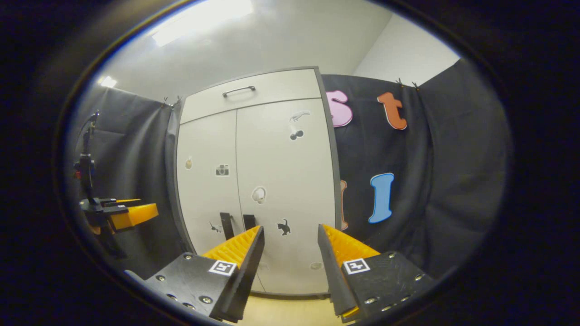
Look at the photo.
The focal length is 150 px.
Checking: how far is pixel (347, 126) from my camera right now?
around 68.1 cm

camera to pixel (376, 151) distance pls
around 65.3 cm

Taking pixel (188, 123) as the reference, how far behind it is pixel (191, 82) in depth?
around 77.4 cm

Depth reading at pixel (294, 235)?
around 36.1 cm

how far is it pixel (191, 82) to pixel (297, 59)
around 143.3 cm

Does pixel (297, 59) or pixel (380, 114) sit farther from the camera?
pixel (297, 59)

